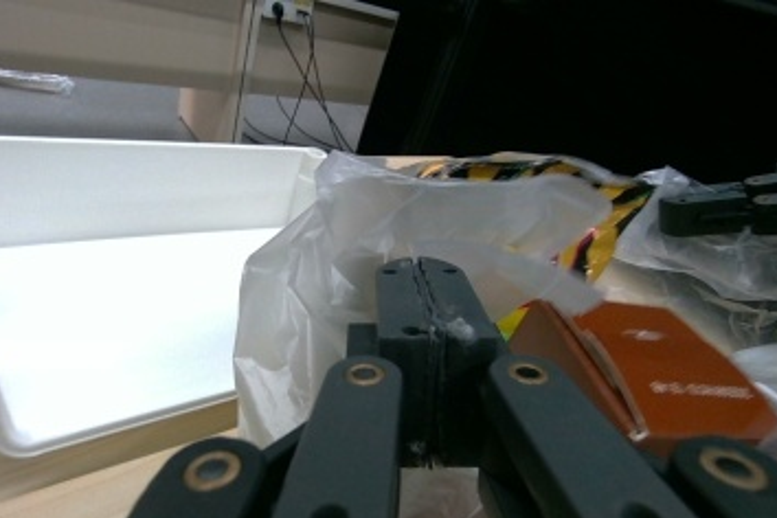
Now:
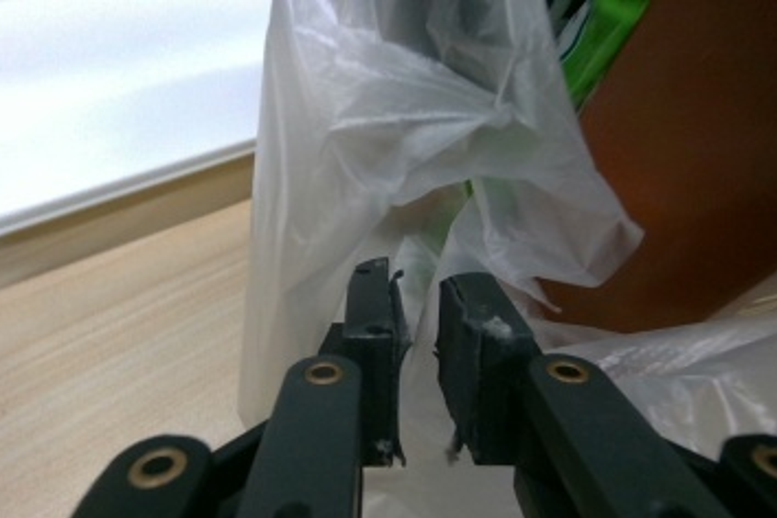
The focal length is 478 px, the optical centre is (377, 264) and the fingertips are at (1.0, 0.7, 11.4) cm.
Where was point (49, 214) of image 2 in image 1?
[78, 439]
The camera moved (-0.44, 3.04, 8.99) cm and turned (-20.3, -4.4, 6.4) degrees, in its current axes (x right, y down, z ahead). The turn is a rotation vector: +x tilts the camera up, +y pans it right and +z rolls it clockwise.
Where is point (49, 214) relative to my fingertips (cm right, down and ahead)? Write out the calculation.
Same point in image 1: (78, 439)
Lens distortion: small
Without the rotation = (78, 439) rotated by (20.3, 4.4, -6.4) degrees = (155, 286)
Disparity in x = 155 - 49 = 106 px
Pixels from centre = 155 - 377 = -222 px
Depth = (focal length × move right - pixels from centre × move ahead) / disparity = (478 × (-0.44) - (-222) × 8.99) / 106 = (-210.32 - (-1995.78)) / 106 = 1785.46 / 106 = 16.8 cm
Right of the camera = (x - centre x) × depth / focal length = (49 - 377) × 16.8 / 478 = -11.5 cm
Down from the camera = (y - centre y) × depth / focal length = (214 - 264) × 16.8 / 478 = -1.8 cm
Offset = (right, down, depth) - fingertips = (-11.5, -1.8, 16.8) - (1.0, 0.7, 11.4) = (-12.5, -2.5, 5.4) cm
Is that point where the fingertips would close? no
